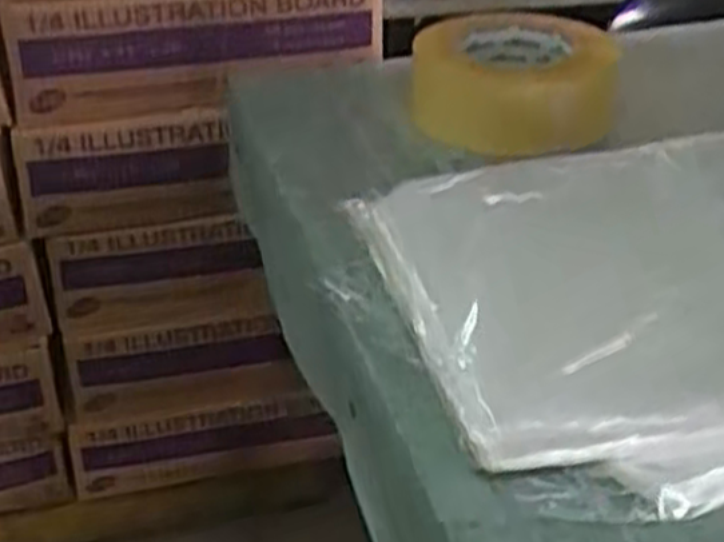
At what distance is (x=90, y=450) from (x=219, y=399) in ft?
0.61

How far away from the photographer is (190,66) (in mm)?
1263

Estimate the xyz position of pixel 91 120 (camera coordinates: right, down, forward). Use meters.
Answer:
(-0.325, -0.181, 1.247)

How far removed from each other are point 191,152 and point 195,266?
151mm

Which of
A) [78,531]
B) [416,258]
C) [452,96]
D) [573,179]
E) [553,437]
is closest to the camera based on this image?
[553,437]

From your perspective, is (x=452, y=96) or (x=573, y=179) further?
(x=452, y=96)

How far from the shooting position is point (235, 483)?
153.0 centimetres

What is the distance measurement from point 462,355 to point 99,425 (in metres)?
1.00

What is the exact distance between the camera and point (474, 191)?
1.950 ft

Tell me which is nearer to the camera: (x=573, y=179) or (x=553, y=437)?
(x=553, y=437)

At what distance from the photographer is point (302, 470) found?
5.011 feet

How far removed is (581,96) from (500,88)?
57 millimetres

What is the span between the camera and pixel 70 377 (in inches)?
52.21

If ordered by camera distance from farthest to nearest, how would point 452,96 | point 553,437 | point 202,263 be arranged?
point 202,263 > point 452,96 > point 553,437

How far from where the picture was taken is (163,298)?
1344 millimetres

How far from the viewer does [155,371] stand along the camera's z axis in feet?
4.51

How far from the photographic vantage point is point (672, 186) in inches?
23.73

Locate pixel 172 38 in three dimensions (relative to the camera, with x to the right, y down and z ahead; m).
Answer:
(-0.229, -0.283, 1.260)

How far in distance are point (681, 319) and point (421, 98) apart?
30.8 cm

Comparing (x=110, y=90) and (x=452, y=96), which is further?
(x=110, y=90)

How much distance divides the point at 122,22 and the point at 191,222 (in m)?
0.27

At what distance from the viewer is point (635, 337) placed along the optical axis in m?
0.47

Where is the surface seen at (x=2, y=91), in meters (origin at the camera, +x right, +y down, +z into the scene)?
(-0.408, -0.204, 1.171)
